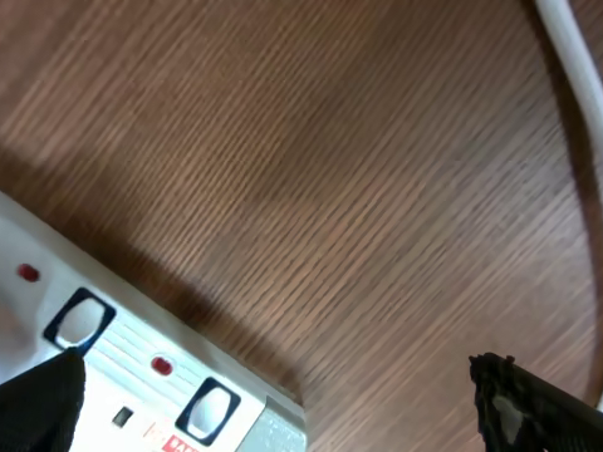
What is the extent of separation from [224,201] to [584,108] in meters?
0.14

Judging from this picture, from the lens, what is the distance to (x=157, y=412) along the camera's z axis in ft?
0.46

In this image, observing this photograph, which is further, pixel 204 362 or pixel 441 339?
pixel 441 339

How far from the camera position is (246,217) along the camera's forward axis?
15.7 centimetres

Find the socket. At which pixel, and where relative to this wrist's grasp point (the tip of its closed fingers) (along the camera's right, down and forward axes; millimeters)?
(48, 333), offset (-80, 1, 37)

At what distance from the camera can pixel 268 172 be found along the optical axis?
6.06 inches

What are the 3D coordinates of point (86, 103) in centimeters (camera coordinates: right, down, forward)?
(-7.9, -4.5, 14.5)

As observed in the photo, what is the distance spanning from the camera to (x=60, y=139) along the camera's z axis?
0.480 feet

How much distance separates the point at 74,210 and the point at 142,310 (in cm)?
4.7

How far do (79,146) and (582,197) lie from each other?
194 mm

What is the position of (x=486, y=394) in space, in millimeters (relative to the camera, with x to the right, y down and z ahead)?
(41, 38, 92)

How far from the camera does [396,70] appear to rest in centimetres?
15.1

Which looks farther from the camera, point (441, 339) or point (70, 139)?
point (441, 339)

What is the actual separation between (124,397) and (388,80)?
14.7 cm

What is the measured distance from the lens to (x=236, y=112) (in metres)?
0.15

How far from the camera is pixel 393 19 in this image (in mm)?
148

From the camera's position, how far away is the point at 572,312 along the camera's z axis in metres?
0.17
